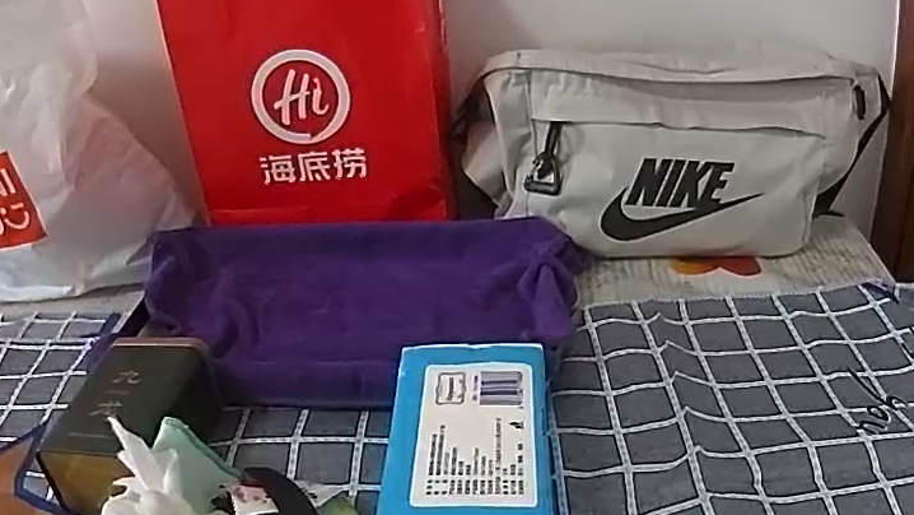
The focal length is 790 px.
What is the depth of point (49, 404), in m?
0.575
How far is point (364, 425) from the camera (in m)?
0.527
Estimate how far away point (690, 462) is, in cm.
44.9
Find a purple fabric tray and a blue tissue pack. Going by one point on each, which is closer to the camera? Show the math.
Purple fabric tray: at (303, 312), depth ≈ 64.6 cm
Blue tissue pack: at (465, 502), depth ≈ 38.7 cm
Compare the depths: 38.7 < 64.6
Answer: blue tissue pack
